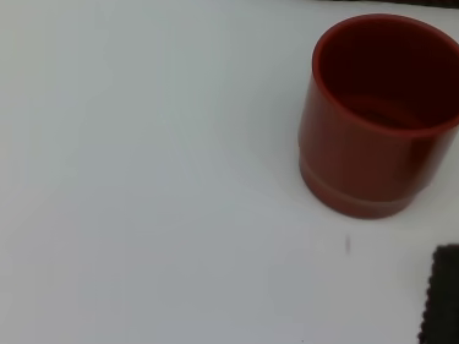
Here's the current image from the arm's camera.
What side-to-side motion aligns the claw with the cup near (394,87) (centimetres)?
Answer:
Looks like 13cm to the right.
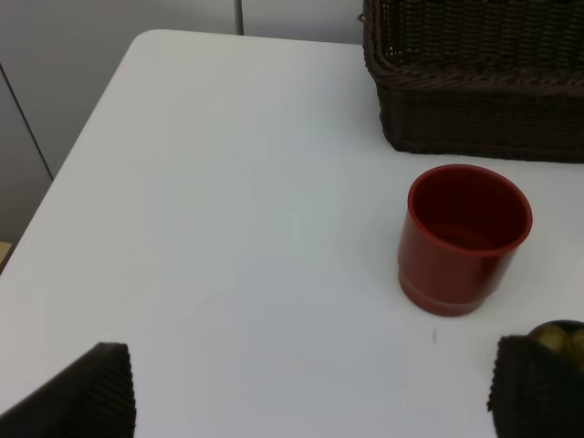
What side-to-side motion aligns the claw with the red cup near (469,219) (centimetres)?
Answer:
Looks like 13cm to the right.
